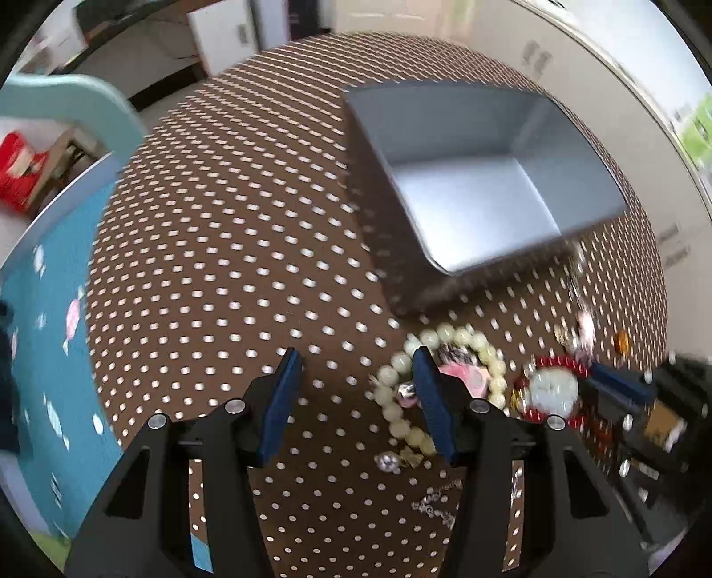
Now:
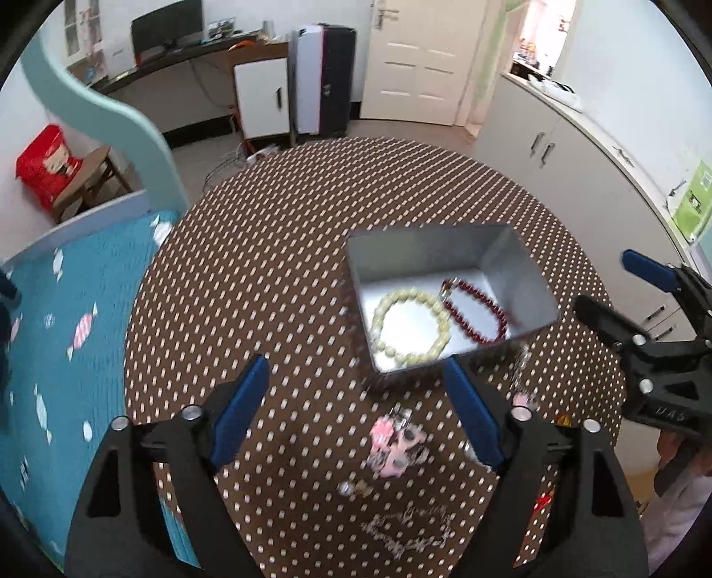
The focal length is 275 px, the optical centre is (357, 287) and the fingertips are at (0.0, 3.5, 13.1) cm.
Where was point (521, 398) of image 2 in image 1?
[582, 309]
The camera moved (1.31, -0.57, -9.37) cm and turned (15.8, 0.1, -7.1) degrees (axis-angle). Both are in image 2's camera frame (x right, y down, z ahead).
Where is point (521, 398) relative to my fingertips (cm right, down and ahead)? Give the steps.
In image 1: (582, 309)
Lens distortion: too large to triangulate
Depth ~ 18.4 cm
Right of the camera ~ 13.6 cm
Down from the camera ~ 9.2 cm
Offset = (right, down, depth) - fingertips = (13.6, 9.2, 18.4) - (0.0, 3.5, 13.1) = (13.6, 5.7, 5.3) cm
Would closing now pinch that exact spot? no
